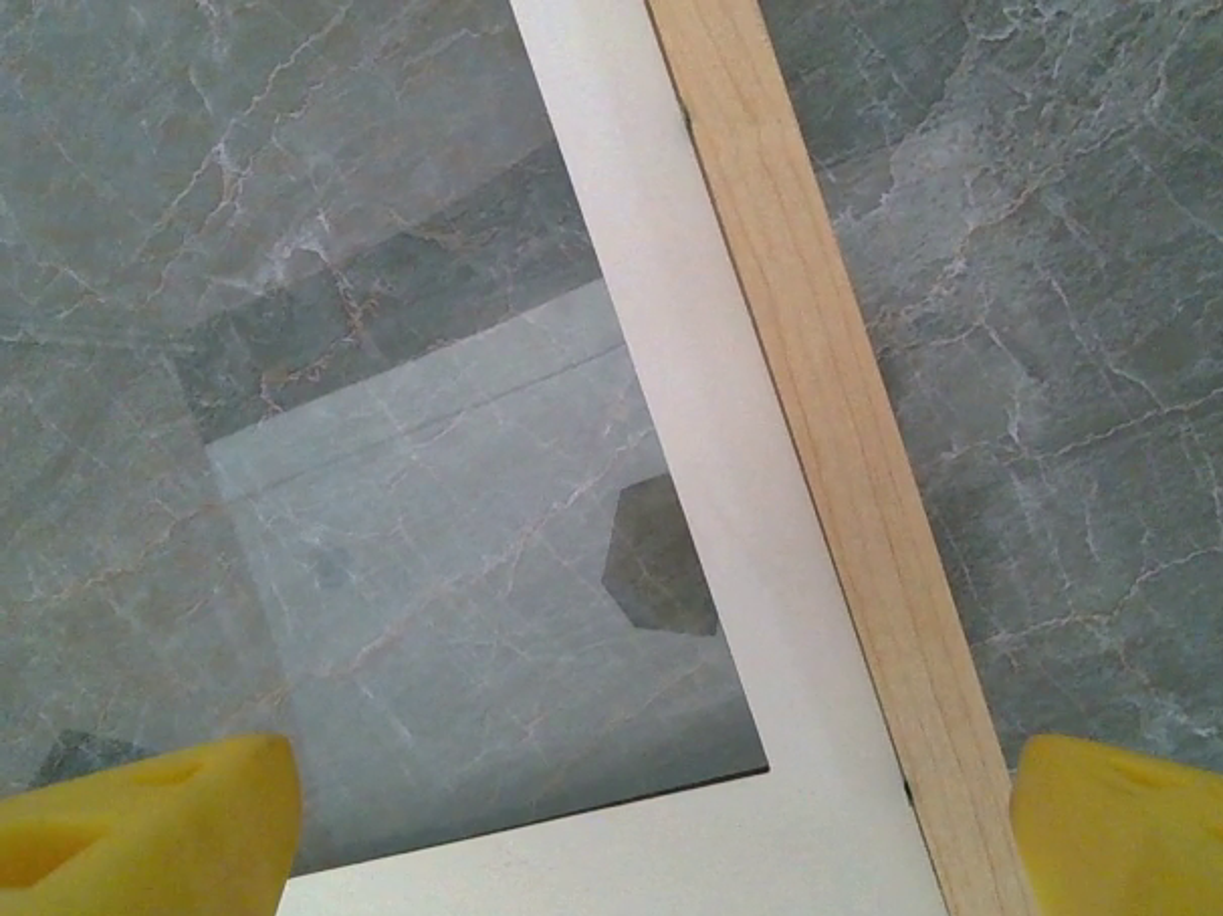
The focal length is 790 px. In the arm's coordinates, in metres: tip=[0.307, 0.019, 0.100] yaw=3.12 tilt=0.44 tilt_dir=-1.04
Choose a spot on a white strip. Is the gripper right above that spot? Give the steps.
White strip: pixel (796, 866)
Spot straight below the gripper: (739, 622)
Offset right in the image ≈ 0.012 m
Offset up in the image ≈ -0.053 m
Image right, in the arm's axes = (cos(yaw), sin(yaw)) = (cos(3.12), sin(3.12)) = (-1.000, 0.022)
Image up, in the arm's axes = (-sin(yaw), cos(yaw)) = (-0.022, -1.000)
Move = offset right × image right + offset up × image up = 0.012 × (-1.000, 0.022) + (-0.053) × (-0.022, -1.000) = (-0.011, 0.053) m
New position = tip + move = (0.307, 0.019) + (-0.011, 0.053) = (0.296, 0.072) m
Distance to move = √((-0.011)² + 0.053²) = 0.054 m
Lined up (within 0.02 m)? 0.054 ≥ 0.02, so no
